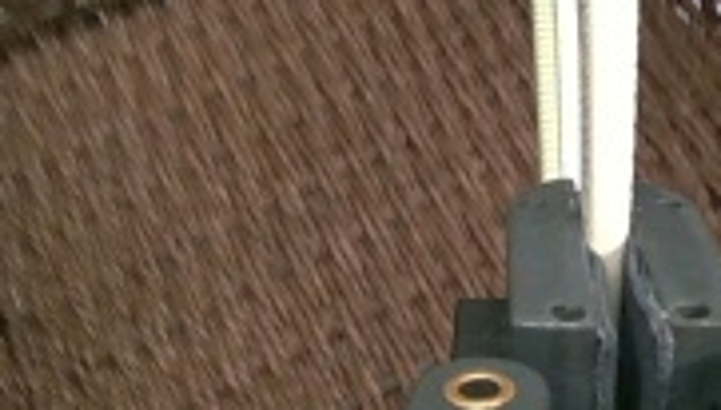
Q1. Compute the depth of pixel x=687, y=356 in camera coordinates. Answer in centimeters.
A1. That's 7.4 cm.

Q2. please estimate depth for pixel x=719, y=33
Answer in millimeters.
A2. 294 mm from the camera.

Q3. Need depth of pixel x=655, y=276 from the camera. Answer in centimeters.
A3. Looks like 8.3 cm.

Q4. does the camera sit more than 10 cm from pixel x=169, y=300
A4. yes

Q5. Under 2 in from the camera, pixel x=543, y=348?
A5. no

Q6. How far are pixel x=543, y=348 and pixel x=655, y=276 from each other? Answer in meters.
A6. I'd say 0.015 m.

